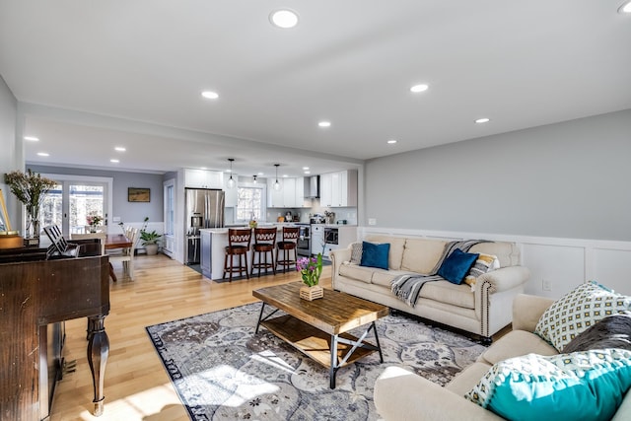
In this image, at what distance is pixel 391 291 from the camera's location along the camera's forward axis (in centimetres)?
361

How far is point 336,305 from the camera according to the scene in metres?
2.61

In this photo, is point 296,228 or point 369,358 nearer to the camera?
point 369,358

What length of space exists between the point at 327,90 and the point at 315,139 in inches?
71.1

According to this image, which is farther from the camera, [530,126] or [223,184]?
[223,184]

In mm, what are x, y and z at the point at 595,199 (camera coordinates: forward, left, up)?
(3404, -3286, 127)

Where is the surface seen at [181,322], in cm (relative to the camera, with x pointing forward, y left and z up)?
(332, 153, -129)

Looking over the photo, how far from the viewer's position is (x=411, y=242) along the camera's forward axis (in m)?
4.28

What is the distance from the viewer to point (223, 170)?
293 inches

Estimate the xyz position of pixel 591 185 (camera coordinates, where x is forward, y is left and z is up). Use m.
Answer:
(3.44, -3.26, 0.29)

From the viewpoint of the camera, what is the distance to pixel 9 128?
8.58 ft

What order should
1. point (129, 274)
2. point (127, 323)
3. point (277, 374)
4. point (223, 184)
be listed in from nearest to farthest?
point (277, 374)
point (127, 323)
point (129, 274)
point (223, 184)

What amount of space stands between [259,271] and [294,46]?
14.8 feet

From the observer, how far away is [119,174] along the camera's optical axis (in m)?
7.79

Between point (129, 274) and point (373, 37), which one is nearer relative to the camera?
point (373, 37)

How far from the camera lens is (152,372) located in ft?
7.68

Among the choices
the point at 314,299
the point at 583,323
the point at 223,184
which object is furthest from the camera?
the point at 223,184

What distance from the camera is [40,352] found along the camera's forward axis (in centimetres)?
158

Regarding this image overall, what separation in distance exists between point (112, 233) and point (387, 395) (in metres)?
8.82

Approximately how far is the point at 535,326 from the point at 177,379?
2610 millimetres

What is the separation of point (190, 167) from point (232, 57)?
5.38 meters

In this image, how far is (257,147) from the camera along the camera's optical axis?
15.1 feet

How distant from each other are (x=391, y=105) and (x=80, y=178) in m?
7.95
